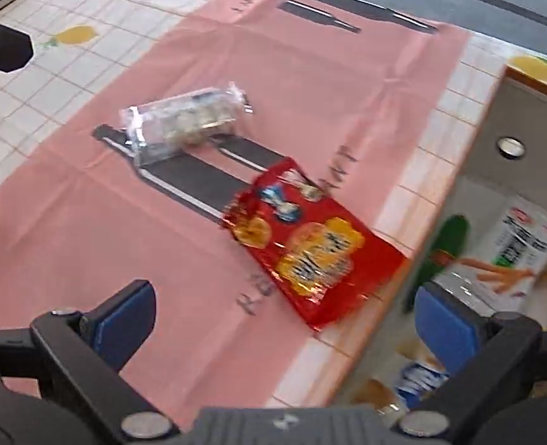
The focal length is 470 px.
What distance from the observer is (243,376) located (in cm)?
29.5

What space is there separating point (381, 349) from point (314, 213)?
0.343 ft

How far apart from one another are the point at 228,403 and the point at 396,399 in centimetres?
10.6

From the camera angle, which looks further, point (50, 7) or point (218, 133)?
point (50, 7)

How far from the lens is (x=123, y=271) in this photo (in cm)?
33.4

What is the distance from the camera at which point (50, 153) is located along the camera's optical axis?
15.52 inches

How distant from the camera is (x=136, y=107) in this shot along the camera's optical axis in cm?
42.5

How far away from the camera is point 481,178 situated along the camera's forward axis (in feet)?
1.216

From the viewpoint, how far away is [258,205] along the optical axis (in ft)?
1.096

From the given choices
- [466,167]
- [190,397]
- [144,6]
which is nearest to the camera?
[190,397]

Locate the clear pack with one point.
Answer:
(186,124)

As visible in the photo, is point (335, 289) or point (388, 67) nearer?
point (335, 289)

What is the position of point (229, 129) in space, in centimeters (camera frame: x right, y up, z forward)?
(-3.8, 7.8, 39.8)

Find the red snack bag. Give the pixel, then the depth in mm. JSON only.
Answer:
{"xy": [312, 240], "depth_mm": 321}

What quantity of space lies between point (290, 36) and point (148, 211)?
0.247 m

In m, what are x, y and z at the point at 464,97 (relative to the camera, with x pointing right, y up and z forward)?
(0.187, 0.119, 0.426)

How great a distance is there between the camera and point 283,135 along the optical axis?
402 millimetres

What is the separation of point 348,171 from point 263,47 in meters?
0.177

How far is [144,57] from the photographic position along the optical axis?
1.521ft
